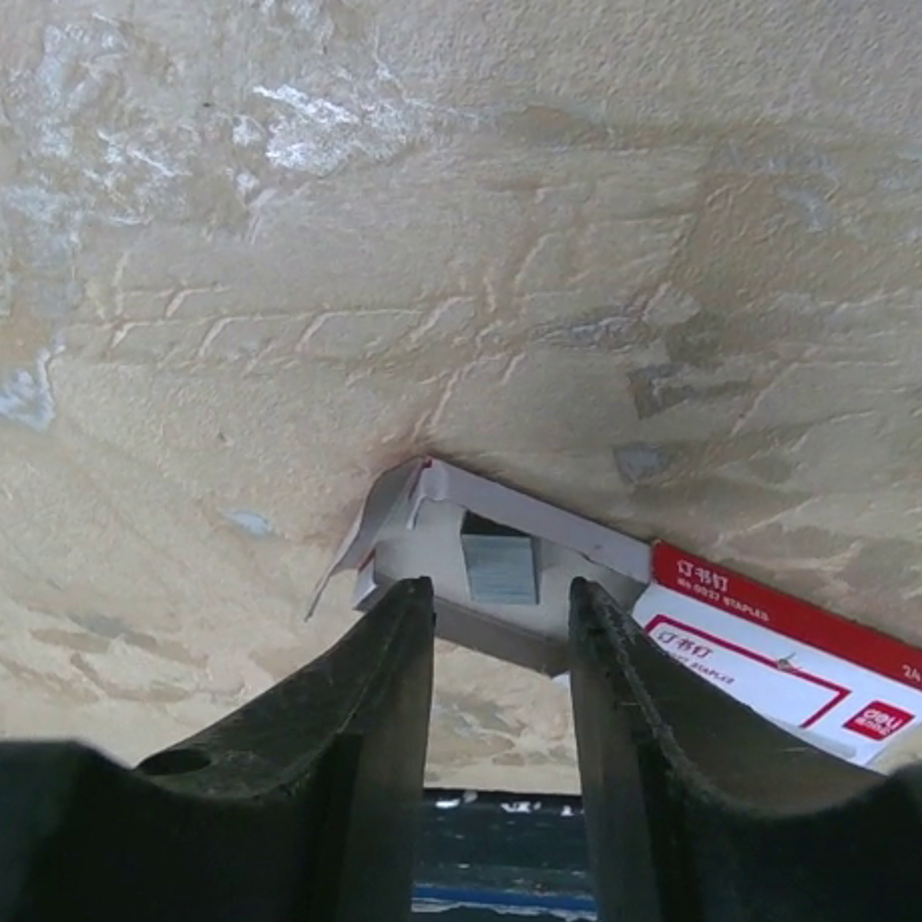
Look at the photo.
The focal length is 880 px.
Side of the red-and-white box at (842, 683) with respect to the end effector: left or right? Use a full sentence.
Compared with the jaws, the red-and-white box is off to the right.

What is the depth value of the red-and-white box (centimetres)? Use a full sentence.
Judging by eye, the red-and-white box is 16 cm from the camera.

